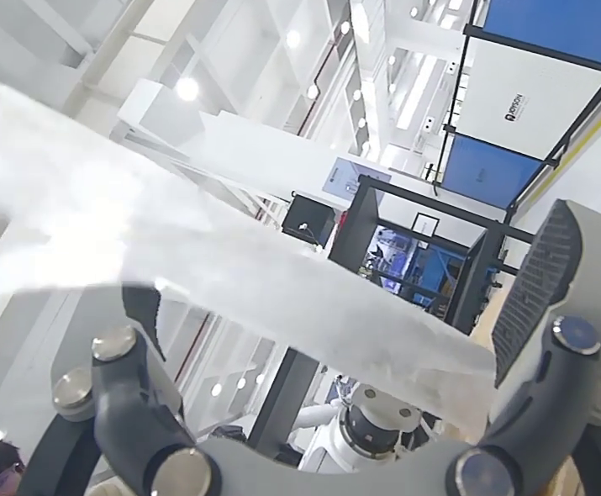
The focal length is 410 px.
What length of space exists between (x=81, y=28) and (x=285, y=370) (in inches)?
136.49

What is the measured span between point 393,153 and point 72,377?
5635 millimetres

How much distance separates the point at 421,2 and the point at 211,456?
6.41 metres

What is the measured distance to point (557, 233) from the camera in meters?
0.08

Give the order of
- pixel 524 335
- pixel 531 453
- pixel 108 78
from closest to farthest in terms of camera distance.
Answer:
pixel 531 453 → pixel 524 335 → pixel 108 78

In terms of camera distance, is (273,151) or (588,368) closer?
(588,368)

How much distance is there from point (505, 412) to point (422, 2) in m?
6.41

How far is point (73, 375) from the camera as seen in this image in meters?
0.09

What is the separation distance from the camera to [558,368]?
0.214 feet

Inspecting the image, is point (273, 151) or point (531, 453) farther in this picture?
point (273, 151)

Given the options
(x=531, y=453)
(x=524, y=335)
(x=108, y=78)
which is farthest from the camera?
(x=108, y=78)

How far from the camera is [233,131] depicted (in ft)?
13.08

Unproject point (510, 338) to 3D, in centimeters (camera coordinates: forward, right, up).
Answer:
(9.0, 4.6, -2.1)

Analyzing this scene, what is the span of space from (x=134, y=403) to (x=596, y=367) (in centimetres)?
7.7

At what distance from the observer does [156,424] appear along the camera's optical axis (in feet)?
0.24

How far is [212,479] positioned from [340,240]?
939mm

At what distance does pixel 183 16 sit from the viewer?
3.16m

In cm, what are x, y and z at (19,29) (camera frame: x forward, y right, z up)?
(289.7, -202.8, 153.6)

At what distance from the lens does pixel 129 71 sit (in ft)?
10.61

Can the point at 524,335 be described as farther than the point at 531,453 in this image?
Yes

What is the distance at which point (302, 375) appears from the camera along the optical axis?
1042 millimetres

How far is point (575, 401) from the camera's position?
63mm

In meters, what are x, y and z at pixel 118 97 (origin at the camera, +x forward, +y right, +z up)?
(3.231, -1.434, 1.151)
